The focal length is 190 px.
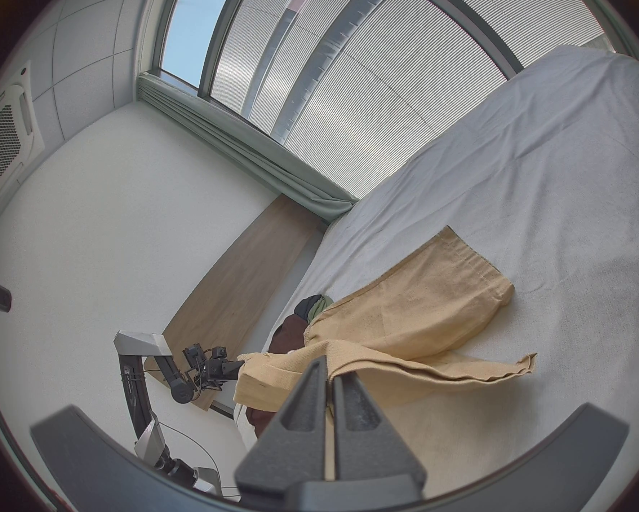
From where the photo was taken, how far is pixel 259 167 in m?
1.284

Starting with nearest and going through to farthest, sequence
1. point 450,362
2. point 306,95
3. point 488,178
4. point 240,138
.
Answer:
point 450,362, point 488,178, point 306,95, point 240,138

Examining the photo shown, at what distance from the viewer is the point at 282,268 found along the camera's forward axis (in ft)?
3.957

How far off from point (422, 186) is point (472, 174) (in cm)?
21.1

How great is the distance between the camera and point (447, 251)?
0.312 m

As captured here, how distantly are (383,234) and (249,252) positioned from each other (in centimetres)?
84.8

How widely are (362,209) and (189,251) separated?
1.044m

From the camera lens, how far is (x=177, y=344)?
0.748 m

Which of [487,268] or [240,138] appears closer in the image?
[487,268]

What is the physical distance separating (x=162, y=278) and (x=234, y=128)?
1.105m

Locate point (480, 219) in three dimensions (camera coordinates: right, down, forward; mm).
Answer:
(310, -73, 285)

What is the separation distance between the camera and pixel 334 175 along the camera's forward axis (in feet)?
4.234

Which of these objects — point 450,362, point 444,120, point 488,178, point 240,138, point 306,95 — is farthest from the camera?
point 240,138

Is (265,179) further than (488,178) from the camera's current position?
Yes

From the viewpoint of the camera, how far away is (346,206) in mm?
1314

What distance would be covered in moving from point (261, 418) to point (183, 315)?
26.75 inches

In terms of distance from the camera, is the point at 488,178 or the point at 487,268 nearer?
the point at 487,268

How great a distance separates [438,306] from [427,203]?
0.358m

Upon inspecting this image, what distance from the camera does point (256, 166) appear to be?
1.281 metres

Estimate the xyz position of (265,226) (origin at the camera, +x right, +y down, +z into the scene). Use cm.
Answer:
(-38.1, -20.9, 127.5)

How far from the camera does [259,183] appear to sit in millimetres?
1420

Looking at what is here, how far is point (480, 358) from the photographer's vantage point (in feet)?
0.528

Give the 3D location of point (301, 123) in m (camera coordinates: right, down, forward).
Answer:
(-0.132, -0.903, 1.116)
